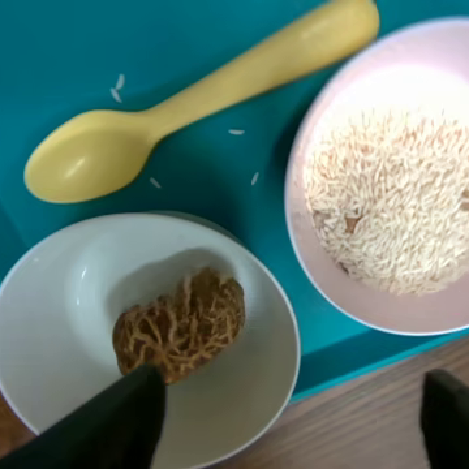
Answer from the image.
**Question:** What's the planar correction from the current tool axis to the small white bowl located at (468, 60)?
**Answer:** 6.5 cm right; 6.2 cm up

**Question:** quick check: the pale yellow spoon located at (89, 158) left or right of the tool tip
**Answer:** left

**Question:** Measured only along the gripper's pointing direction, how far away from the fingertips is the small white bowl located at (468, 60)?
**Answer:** ~9.8 cm

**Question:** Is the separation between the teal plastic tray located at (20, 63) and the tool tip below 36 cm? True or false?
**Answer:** true

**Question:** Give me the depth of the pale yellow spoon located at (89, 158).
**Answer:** ~16.6 cm

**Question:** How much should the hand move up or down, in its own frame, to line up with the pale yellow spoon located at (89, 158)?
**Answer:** 2.7 cm up

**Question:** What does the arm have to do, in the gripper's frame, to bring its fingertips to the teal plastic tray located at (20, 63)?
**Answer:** 11.0 cm left; 6.0 cm up; 11.1 cm forward

